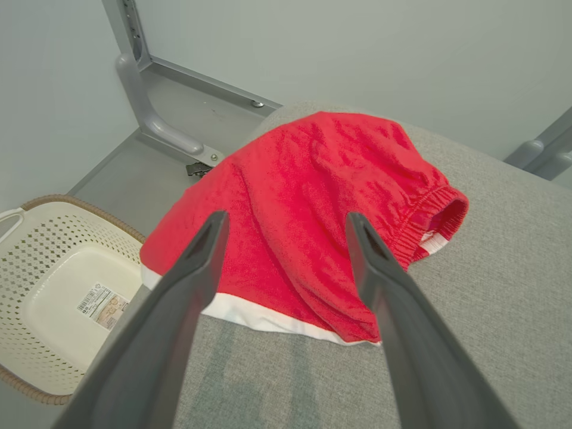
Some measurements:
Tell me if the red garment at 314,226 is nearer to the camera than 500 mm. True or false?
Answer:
True.
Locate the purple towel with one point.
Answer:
I don't see a purple towel.
